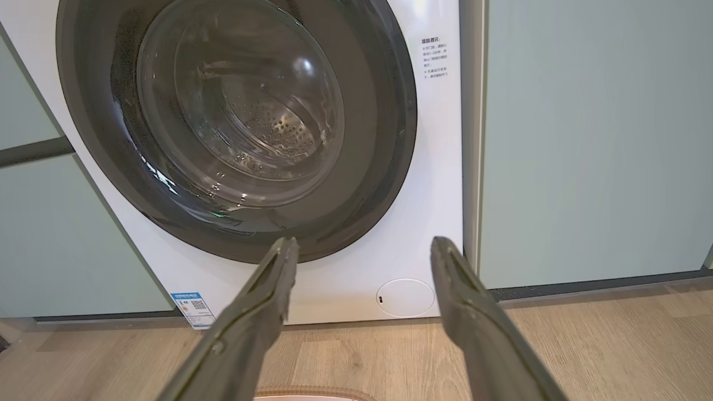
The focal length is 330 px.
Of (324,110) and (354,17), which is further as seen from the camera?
(324,110)

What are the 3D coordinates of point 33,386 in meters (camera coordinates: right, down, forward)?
(-0.764, 0.443, 0.761)

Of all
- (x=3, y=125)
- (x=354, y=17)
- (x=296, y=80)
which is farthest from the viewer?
(x=3, y=125)

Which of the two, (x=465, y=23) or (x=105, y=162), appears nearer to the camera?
(x=465, y=23)

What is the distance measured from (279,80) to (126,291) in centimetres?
61.5

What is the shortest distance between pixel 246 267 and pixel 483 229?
1.464ft

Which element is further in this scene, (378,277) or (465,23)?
(378,277)

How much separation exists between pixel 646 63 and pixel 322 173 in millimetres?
482

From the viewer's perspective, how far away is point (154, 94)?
1.598 ft

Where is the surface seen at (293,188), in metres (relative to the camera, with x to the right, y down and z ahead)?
(-0.104, -0.021, 0.550)

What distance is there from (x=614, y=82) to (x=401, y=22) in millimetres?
312

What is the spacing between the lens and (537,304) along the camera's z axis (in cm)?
70.5

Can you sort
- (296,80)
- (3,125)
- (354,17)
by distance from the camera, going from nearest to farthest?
(354,17) → (296,80) → (3,125)

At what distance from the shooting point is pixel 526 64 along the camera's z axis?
43.9cm

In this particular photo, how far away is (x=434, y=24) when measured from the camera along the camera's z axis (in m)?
0.413

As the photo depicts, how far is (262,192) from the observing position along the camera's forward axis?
56.3 cm

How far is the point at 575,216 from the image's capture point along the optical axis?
0.556m

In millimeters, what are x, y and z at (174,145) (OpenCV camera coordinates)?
(-295, -89, 534)

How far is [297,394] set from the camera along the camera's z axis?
47.5cm

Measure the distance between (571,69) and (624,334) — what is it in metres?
0.509

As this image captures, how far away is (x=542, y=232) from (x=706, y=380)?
13.75 inches

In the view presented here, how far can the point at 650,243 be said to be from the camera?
0.578m

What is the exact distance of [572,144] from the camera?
0.492 meters
